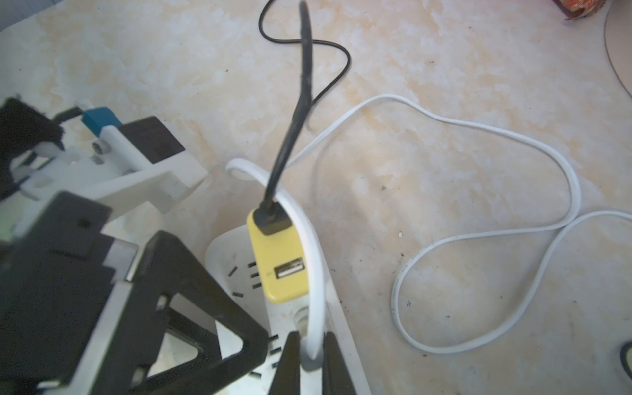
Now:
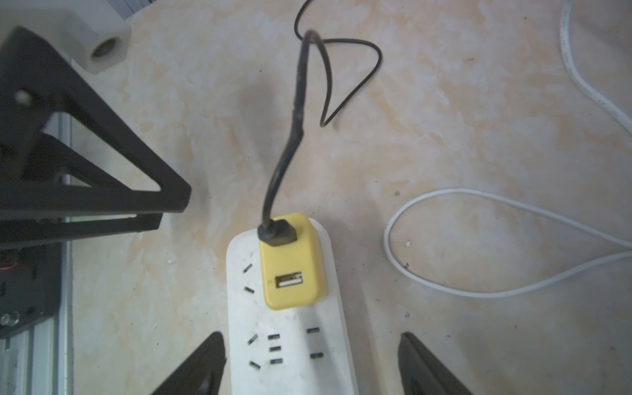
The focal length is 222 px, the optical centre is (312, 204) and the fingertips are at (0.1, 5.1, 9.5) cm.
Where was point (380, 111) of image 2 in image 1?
[357, 109]
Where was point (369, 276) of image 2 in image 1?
[367, 272]
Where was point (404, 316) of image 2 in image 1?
[405, 305]
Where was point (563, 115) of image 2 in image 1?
[510, 109]
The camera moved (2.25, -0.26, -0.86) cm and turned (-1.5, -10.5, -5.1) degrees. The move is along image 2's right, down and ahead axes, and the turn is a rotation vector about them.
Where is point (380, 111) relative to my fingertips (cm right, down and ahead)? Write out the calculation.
In image 1: (357, 109)
Lens distortion: small
Corrected for the turn = (357, 109) rotated by (1.5, 10.5, 5.1) degrees = (412, 103)
Parallax in x = 412 - 380 = 32 px
Pixels from centre = 412 - 312 = 100 px
Depth = (focal length * move right - pixels from centre * move ahead) / parallax = (222 * 2.25 - 100 * (-0.86)) / 32 = (499.5 - (-86)) / 32 = 585.5 / 32 = 18.3 cm
Right of the camera: about 5.6 cm
Down from the camera: about -7.2 cm
Offset = (right, down, depth) - fingertips = (5.6, -7.2, 18.3) - (0.1, 5.1, 9.5) = (5.5, -12.3, 8.8) cm
Would the fingertips close on that exact spot? no
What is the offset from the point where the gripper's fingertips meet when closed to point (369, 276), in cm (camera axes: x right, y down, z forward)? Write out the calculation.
In image 1: (367, 272)
Lens distortion: small
Corrected for the turn = (367, 272) rotated by (1.5, 10.5, 5.1) degrees = (405, 276)
Parallax in x = 405 - 369 = 36 px
Pixels from centre = 405 - 312 = 93 px
Depth = (focal length * move right - pixels from centre * move ahead) / parallax = (222 * 2.25 - 93 * (-0.86)) / 36 = (499.5 - (-79.98)) / 36 = 579.48 / 36 = 16.1 cm
Right of the camera: about 4.1 cm
Down from the camera: about 4.9 cm
Offset = (right, down, depth) - fingertips = (4.1, 4.9, 16.1) - (0.1, 5.1, 9.5) = (4.0, -0.2, 6.6) cm
Would the fingertips close on that exact spot? no
